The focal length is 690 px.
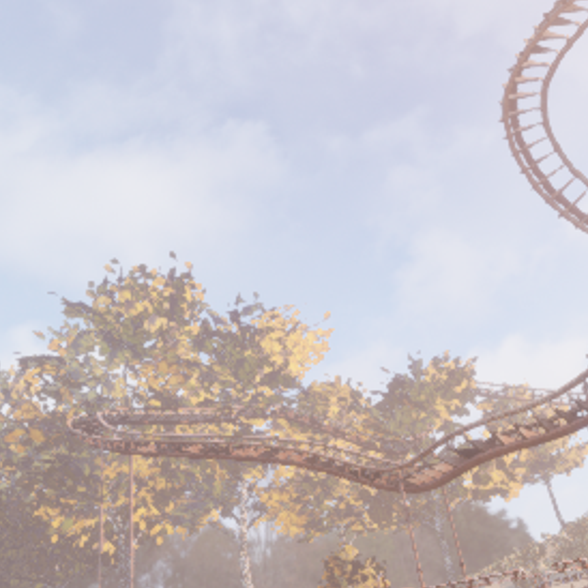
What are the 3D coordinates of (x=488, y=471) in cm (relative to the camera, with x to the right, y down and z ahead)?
(1636, 1414, 5976)

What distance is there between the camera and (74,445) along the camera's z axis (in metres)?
68.3

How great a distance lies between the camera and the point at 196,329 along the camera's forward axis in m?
80.2

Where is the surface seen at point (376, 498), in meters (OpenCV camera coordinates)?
(7.61, 17.61, 65.11)

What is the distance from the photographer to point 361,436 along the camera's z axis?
62.4 meters

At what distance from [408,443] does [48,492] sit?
114 ft

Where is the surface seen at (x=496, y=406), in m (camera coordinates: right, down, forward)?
(22.00, 11.44, 75.91)

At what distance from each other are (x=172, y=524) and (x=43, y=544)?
17.1 metres

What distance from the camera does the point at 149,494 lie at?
6913 centimetres

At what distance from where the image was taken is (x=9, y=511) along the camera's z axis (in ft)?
268

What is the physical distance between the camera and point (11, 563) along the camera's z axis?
71.3m

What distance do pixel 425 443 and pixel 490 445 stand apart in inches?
1514

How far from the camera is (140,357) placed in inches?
3085

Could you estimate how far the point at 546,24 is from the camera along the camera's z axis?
25.4 meters

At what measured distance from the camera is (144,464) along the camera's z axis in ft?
220

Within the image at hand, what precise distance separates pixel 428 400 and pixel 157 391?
26.6 m

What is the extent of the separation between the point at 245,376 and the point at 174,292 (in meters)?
15.7
